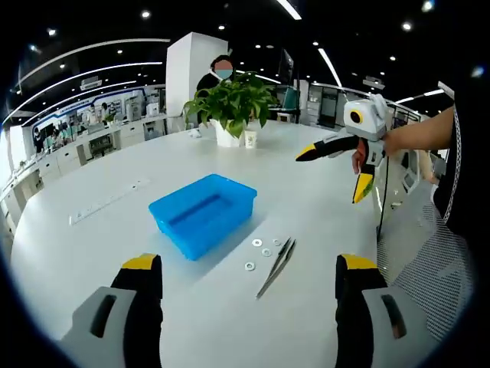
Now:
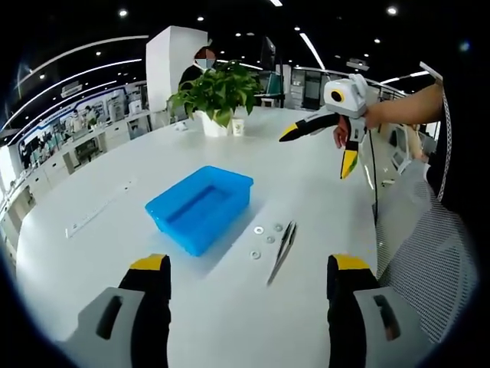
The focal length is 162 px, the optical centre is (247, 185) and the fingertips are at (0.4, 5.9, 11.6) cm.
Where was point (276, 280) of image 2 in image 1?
[268, 293]
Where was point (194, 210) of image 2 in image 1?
[197, 215]
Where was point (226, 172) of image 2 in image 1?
[231, 181]
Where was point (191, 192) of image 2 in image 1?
[195, 197]
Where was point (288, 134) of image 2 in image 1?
[305, 154]
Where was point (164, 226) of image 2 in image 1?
[165, 228]
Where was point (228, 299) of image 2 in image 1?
[218, 305]
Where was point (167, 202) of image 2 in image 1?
[171, 205]
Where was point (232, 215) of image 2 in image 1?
[233, 225]
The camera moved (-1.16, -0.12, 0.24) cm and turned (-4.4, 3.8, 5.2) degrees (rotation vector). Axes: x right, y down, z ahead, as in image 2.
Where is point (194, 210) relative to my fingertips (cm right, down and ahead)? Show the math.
In image 1: (197, 215)
Lens distortion: small
Without the rotation = (197, 215) rotated by (4.4, -3.8, -5.2) degrees = (188, 208)
Parallax in x = 188 − 194 = -6 px, too small to triangulate
Depth by eye ≈ 29.8 cm
Right of the camera ≈ -10.2 cm
Down from the camera ≈ 4.9 cm
From the fingertips = (right, down, depth) − fingertips = (-10.2, 4.9, 29.8) − (0.4, 5.9, 11.6) = (-10.6, -1.0, 18.2) cm
Between the fingers? no
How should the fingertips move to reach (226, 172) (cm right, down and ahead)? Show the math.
In image 1: (231, 181)
Lens distortion: small
Without the rotation = (231, 181) rotated by (4.4, -3.8, -5.2) degrees = (219, 170)
Parallax in x = 219 − 226 = -7 px, too small to triangulate
Depth by eye ≈ 32.1 cm
Right of the camera = (x − centre x) × depth / focal length = (226 − 247) × 32.1 / 162 = -4.2 cm
Down from the camera = (y − centre y) × depth / focal length = (172 − 185) × 32.1 / 162 = -2.6 cm
From the fingertips = (right, down, depth) − fingertips = (-4.2, -2.6, 32.1) − (0.4, 5.9, 11.6) = (-4.6, -8.5, 20.5) cm
Between the fingers? no
